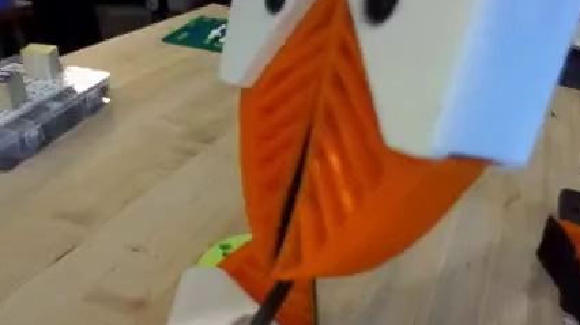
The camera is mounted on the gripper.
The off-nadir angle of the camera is 60°.
